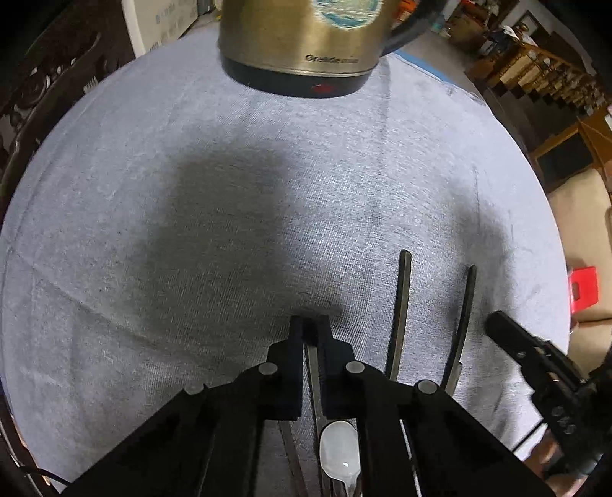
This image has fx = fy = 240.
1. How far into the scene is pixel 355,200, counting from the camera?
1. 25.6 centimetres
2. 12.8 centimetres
2.
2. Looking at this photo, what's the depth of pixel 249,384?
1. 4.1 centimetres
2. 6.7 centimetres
2.
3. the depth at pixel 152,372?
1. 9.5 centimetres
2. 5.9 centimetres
1.
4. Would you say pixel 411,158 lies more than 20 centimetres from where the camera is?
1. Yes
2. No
2.
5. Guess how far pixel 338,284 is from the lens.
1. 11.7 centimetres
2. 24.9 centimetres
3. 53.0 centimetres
1.
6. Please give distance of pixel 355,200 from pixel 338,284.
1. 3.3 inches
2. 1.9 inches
2.
